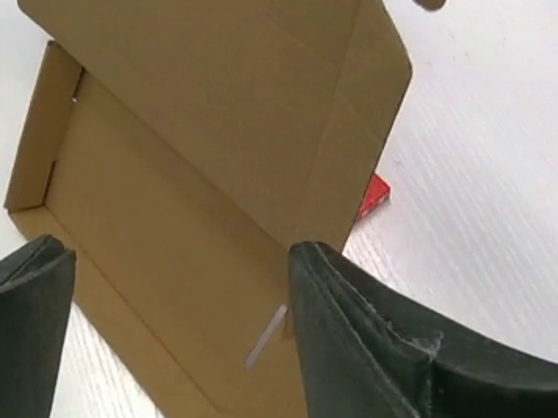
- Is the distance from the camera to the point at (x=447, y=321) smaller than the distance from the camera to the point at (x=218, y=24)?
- yes
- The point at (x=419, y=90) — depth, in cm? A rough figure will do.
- about 44 cm
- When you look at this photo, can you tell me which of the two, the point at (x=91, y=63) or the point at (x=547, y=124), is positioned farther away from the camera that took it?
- the point at (x=547, y=124)
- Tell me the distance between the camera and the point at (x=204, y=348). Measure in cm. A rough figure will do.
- about 36 cm
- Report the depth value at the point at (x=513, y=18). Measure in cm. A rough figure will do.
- about 45 cm
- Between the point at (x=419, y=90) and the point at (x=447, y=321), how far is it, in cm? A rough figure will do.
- about 36 cm
